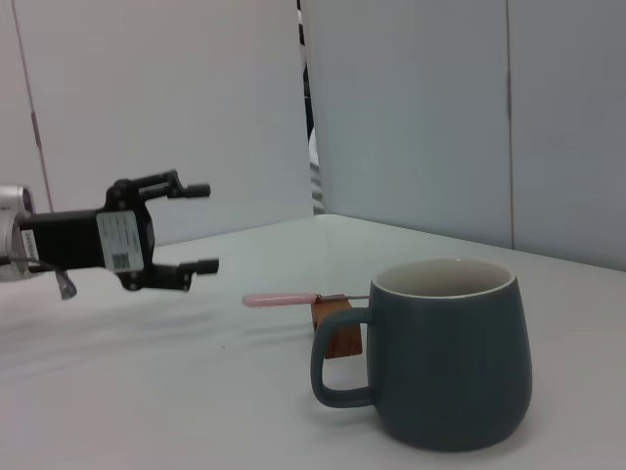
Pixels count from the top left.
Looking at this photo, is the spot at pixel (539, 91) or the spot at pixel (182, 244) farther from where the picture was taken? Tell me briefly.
Probably the spot at pixel (182, 244).

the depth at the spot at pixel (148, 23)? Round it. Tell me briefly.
85 cm, roughly.

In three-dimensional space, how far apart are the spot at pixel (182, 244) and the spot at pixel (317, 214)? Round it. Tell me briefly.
About 26 cm apart.

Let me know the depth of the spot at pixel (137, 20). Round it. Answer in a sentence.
The camera is 84 cm from the spot at pixel (137, 20).

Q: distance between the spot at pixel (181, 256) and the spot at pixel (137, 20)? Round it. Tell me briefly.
Around 34 cm, point to point.

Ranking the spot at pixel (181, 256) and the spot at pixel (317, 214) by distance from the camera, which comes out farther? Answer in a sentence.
It's the spot at pixel (317, 214).

